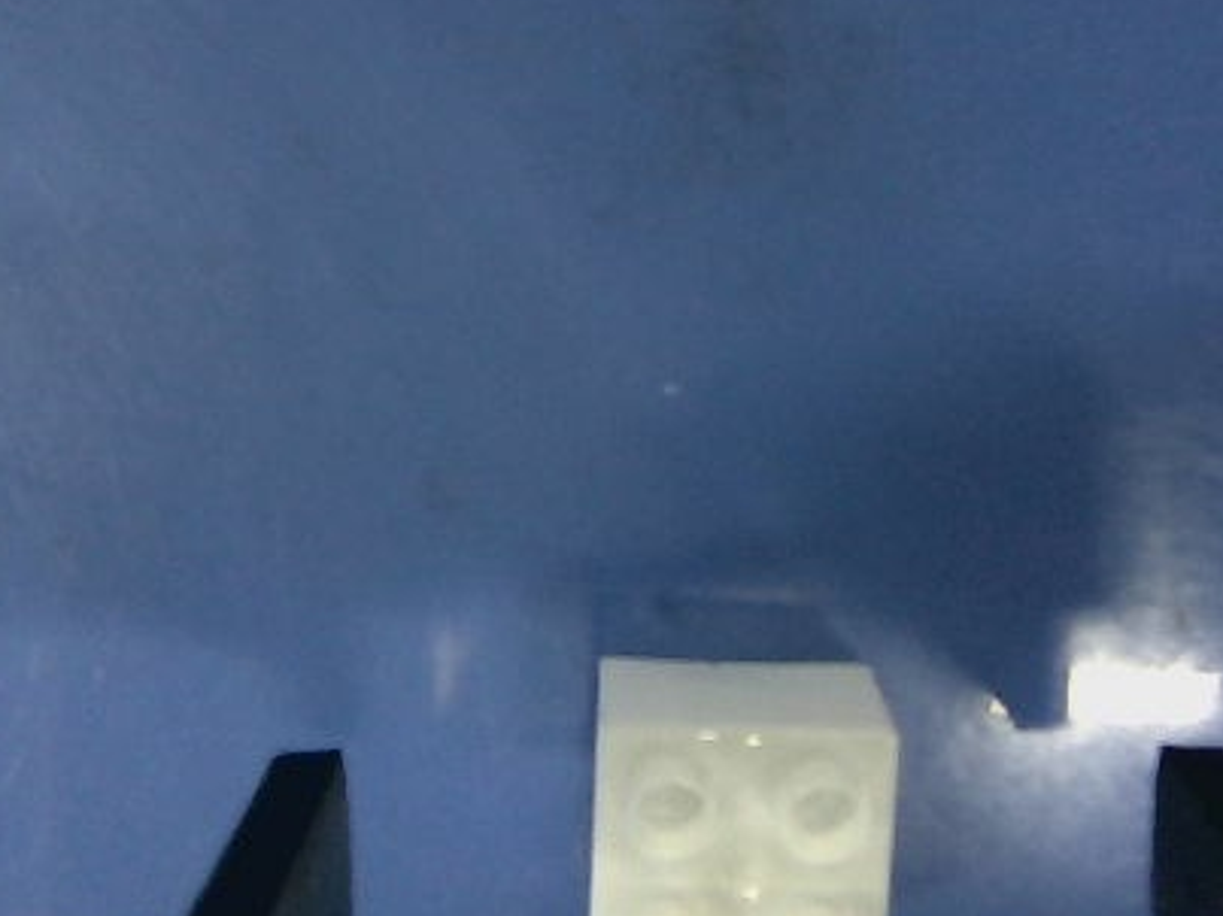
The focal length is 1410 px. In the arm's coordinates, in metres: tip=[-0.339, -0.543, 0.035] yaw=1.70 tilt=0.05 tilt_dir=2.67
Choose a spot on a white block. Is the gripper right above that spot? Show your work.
White block: pixel (745, 774)
Where the gripper would land: (753, 758)
Error right in the picture: about -0.001 m
Error up in the picture: about -0.002 m
Picture right, in the arm's axes = (cos(yaw), sin(yaw)) = (cos(1.70), sin(1.70)) = (-0.129, 0.992)
Picture up, in the arm's axes = (-sin(yaw), cos(yaw)) = (-0.992, -0.129)
Move = error right * picture right + error up * picture up = -0.001 * (-0.129, 0.992) + (-0.002) * (-0.992, -0.129) = (0.002, -0.001) m
New position = tip + move = (-0.339, -0.543) + (0.002, -0.001) = (-0.337, -0.544) m
Distance to move = sqrt(0.002^2 + (-0.001)^2) = 0.002 m
Lined up (within 0.02 m)? 0.002 < 0.02, so yes
